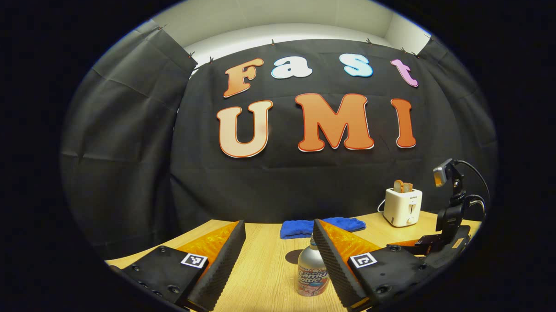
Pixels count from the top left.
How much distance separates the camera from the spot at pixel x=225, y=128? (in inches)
27.1 inches

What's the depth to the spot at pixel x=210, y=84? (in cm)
83.1 centimeters

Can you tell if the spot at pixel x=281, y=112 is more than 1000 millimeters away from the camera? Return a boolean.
false

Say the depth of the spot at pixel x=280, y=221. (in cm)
60.7 centimeters

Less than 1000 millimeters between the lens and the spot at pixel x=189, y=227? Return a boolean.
true

